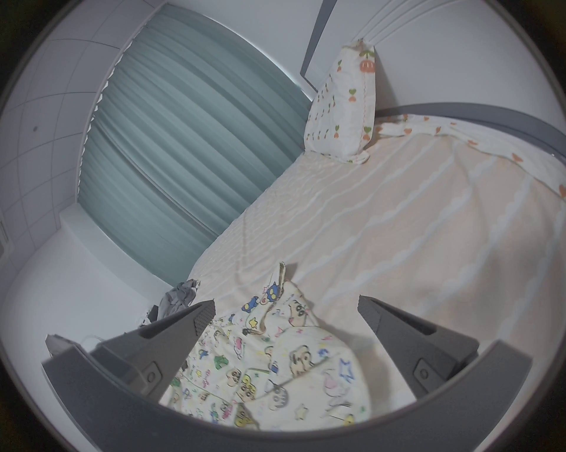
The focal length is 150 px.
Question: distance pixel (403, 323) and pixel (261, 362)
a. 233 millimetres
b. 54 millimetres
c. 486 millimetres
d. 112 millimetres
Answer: a

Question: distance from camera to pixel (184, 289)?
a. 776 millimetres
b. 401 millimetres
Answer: a

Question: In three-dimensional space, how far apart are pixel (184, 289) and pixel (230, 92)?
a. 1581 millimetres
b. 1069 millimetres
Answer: a

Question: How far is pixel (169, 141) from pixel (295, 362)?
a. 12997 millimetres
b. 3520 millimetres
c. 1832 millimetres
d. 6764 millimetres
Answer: c

